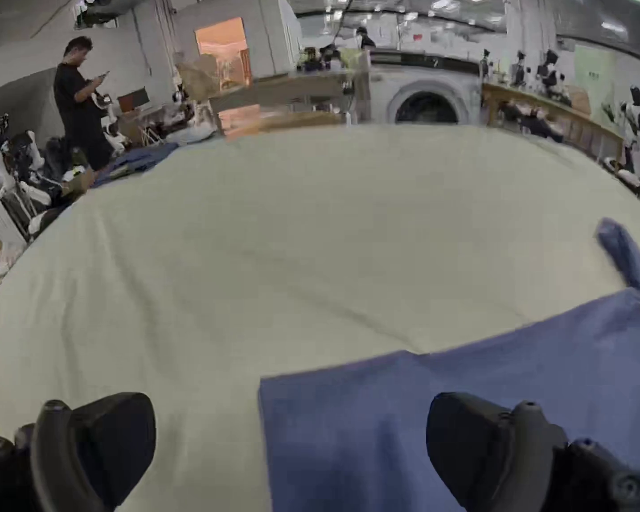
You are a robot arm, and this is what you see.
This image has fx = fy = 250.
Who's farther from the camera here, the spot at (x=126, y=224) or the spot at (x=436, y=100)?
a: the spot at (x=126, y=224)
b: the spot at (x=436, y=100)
b: the spot at (x=436, y=100)
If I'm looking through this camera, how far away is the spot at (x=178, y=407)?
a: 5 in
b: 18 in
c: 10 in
a: 5 in
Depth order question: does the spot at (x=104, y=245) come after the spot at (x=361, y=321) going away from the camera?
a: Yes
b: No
a: Yes
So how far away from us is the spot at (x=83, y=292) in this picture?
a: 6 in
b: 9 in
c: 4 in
b: 9 in
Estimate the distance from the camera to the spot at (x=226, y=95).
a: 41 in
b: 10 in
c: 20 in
a: 41 in
